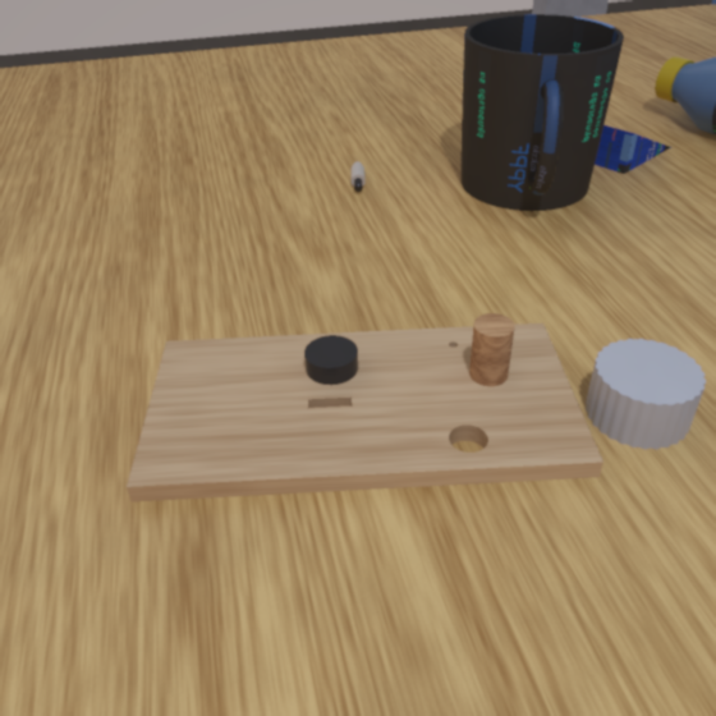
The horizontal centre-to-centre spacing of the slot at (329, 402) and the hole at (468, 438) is 0.06 metres.
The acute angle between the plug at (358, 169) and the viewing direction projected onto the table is 0 degrees.
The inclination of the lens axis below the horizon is 38 degrees.
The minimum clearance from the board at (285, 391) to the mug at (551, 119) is 0.10 metres.
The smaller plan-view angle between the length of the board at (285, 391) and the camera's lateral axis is 3 degrees.
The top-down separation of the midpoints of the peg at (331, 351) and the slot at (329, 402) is 0.02 metres.
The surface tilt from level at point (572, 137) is 87 degrees.
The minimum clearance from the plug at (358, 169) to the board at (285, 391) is 0.16 metres.
